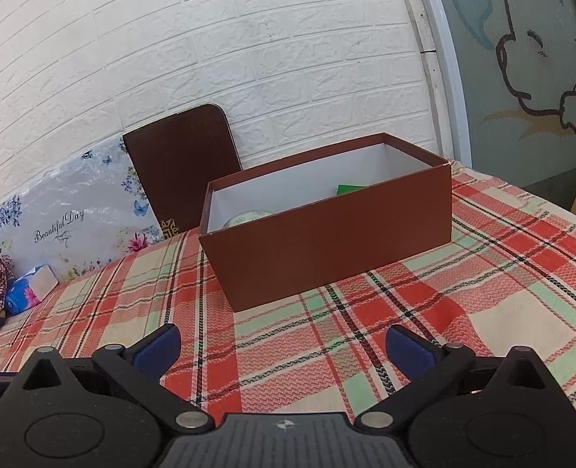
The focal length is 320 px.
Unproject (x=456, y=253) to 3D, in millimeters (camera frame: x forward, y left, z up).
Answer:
(327, -194, -21)

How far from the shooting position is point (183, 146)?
58.9 centimetres

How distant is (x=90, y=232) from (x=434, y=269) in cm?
66.5

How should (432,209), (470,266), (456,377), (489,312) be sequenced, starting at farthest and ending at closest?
1. (432,209)
2. (470,266)
3. (489,312)
4. (456,377)

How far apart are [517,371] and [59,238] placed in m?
0.79

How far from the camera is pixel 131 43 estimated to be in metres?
0.50

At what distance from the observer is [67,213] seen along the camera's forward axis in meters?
0.58

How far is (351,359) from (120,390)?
20.3 centimetres

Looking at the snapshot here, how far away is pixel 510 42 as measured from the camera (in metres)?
0.60

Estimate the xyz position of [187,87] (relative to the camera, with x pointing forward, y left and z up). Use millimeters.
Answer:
(566, 202, 300)

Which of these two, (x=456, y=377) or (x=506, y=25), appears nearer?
(x=456, y=377)

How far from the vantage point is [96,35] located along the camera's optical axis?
1.561ft

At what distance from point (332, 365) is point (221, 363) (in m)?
0.11

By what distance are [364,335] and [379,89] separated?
1.914 ft

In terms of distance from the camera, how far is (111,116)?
552 mm

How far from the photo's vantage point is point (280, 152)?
0.66 m

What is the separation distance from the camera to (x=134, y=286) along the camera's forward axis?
1.567 ft

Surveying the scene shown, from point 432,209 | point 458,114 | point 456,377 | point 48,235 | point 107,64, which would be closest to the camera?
point 456,377

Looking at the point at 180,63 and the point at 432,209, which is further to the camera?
the point at 180,63

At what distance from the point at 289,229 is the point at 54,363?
10.23 inches

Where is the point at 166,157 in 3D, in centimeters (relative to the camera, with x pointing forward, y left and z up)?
(58.9, 24.3, 15.6)

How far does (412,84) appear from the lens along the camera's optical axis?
644mm
